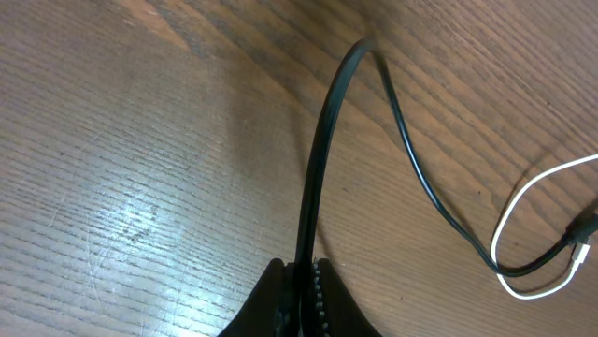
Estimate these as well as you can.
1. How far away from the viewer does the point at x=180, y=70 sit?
approximately 0.168 metres
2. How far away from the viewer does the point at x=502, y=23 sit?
approximately 0.214 metres
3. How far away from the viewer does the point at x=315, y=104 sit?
approximately 0.190 metres
